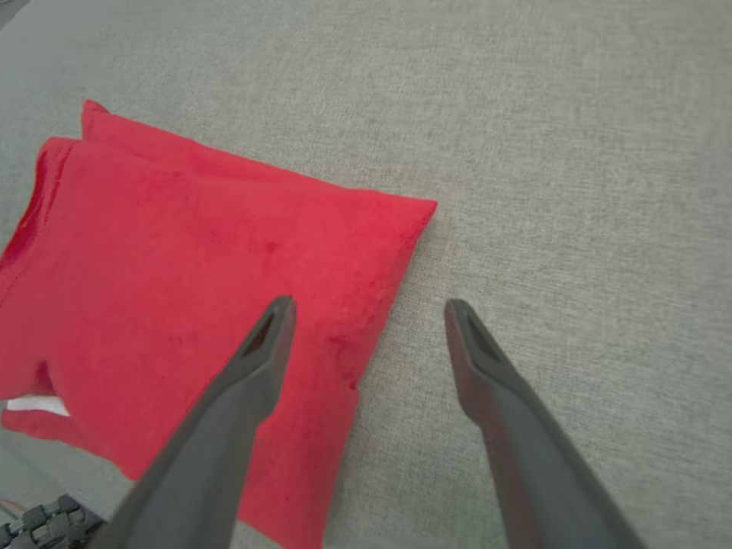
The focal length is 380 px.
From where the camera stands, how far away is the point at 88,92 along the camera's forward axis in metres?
0.291

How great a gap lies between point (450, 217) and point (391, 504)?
125 millimetres

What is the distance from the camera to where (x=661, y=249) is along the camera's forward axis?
150 millimetres

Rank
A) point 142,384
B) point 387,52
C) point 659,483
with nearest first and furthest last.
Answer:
1. point 659,483
2. point 142,384
3. point 387,52

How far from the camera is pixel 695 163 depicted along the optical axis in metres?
0.158

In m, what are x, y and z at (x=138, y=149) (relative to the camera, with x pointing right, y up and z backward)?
(-0.128, 0.071, -0.205)

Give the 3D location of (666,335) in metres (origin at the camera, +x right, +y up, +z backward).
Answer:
(0.113, -0.023, -0.141)

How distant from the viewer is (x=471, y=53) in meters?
0.205

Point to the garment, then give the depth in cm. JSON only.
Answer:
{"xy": [174, 275], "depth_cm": 16.7}

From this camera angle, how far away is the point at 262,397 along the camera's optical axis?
0.079 meters

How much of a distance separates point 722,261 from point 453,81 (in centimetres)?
14.6

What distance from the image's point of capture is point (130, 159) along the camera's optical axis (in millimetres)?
200

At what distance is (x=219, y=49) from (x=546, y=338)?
0.928 feet

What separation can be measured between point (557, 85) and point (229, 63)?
209 mm

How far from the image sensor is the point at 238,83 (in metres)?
0.243

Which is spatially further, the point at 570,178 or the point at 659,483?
the point at 570,178

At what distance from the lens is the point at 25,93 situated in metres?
0.324

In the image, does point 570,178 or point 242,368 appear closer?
point 242,368
